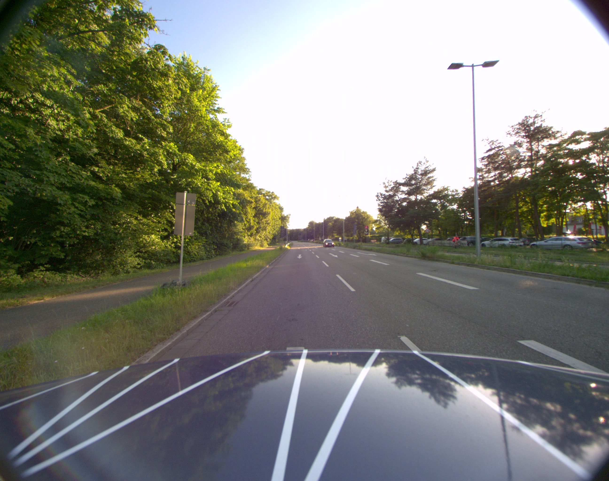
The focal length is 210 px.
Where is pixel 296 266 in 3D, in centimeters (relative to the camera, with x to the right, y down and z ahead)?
(-59, 149, 1370)

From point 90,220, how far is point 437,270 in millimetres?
14718

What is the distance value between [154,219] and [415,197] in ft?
126

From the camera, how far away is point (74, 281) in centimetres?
756

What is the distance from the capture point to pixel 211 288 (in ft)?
22.8

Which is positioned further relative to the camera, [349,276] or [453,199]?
[453,199]

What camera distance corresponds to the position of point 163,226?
12540 mm

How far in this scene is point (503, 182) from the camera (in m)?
36.7

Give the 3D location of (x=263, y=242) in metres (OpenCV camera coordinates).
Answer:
(-9.09, -0.12, 46.51)

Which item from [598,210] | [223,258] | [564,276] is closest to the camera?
[564,276]

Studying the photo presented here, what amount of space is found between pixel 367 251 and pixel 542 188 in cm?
2914

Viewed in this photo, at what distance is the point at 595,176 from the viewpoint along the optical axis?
27.3 metres

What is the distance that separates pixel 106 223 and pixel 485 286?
1380cm

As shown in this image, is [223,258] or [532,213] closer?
[223,258]

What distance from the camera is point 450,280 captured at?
786 centimetres

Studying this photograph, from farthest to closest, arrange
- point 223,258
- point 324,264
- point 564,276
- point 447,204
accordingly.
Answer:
point 447,204 > point 223,258 > point 324,264 > point 564,276

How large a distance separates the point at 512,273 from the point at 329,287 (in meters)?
7.16

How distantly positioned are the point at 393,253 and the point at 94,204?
19457mm

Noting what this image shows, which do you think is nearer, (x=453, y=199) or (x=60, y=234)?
(x=60, y=234)

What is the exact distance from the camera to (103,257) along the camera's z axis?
9519mm

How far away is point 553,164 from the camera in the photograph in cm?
2954

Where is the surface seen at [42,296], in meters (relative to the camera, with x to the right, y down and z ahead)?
(-7.42, 1.50, 6.04)

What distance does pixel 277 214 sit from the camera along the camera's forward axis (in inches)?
2482
